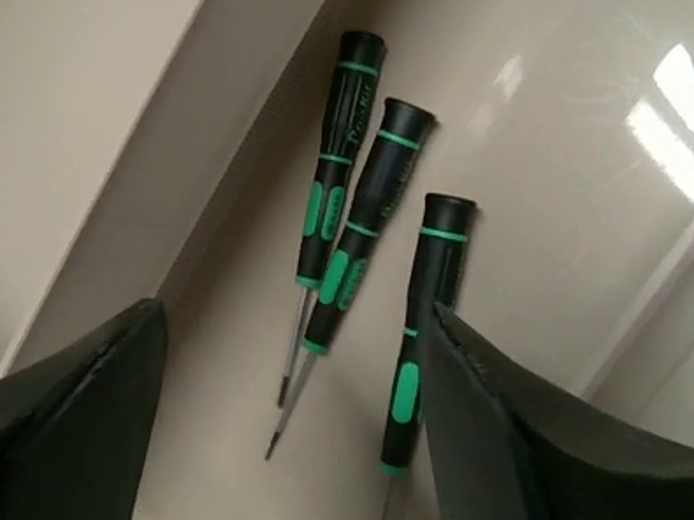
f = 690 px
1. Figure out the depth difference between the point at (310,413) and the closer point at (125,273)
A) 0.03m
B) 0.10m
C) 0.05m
C) 0.05m
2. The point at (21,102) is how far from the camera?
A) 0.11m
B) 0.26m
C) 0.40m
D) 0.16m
B) 0.26m
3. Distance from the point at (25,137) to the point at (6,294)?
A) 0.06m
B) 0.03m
A) 0.06m
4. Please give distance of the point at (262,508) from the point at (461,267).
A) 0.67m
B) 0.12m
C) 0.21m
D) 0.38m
B) 0.12m
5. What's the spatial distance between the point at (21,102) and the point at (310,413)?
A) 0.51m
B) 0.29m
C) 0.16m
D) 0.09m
C) 0.16m
